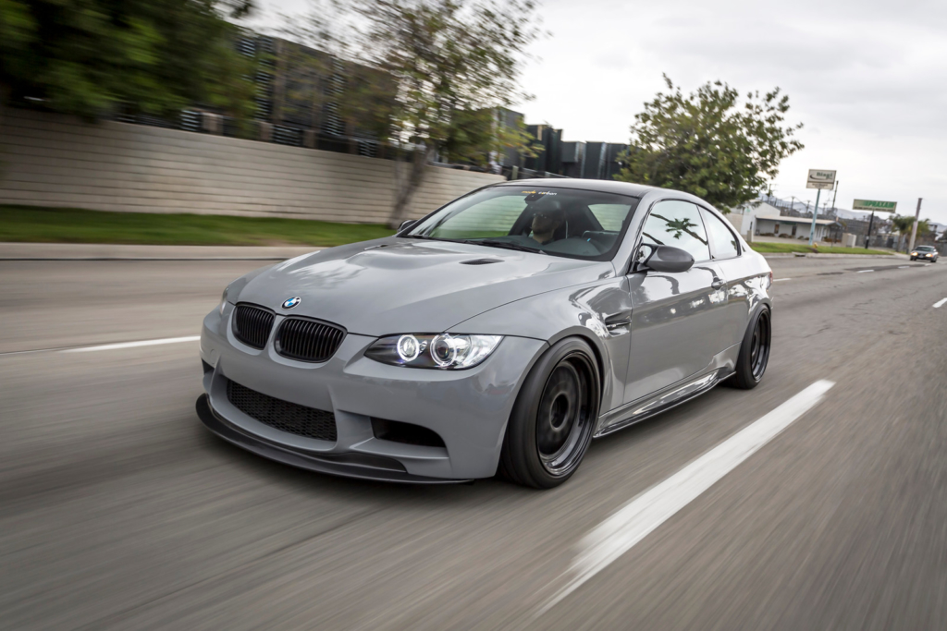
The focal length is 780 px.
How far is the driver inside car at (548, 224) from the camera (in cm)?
466.4
